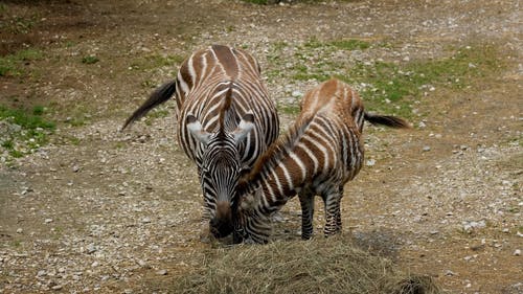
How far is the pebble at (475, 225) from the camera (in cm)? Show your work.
Opposite edges: (462, 227), (486, 224)
Actual size ≈ 27.0 cm
Size in the image = √((486 − 462)² + (227 − 224)²) = 24 px
Focal length ≈ 1640 px
Depth = focal length × actual size ÷ size in the image = 1640 × 27.0 ÷ 24 = 1845.0 cm
